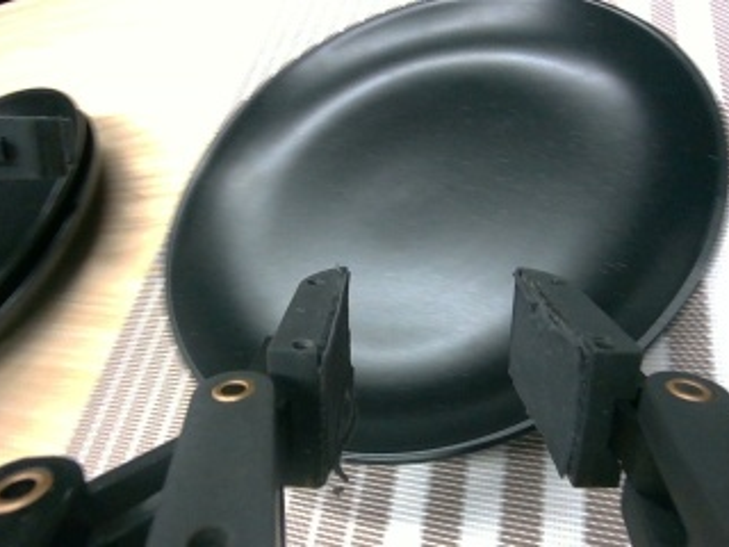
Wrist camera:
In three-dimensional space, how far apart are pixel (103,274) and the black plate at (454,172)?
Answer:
About 193 millimetres, straight-line.
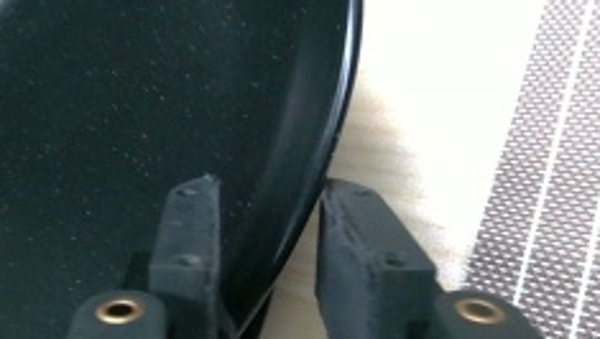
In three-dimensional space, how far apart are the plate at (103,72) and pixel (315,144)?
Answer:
About 116 millimetres, straight-line.
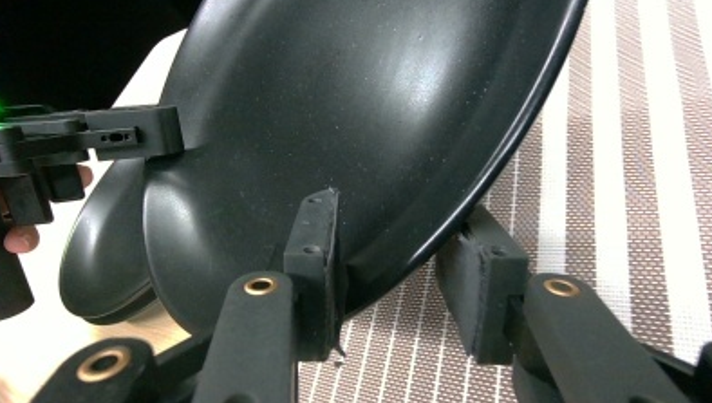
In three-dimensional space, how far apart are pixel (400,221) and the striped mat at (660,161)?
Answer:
About 143 millimetres, straight-line.
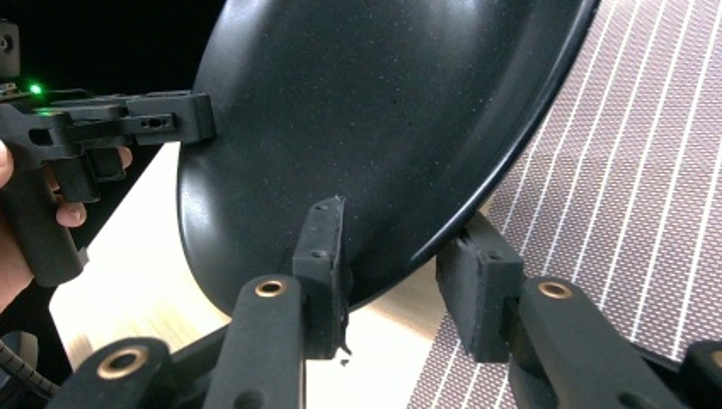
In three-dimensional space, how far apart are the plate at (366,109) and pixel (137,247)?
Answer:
About 376 millimetres, straight-line.
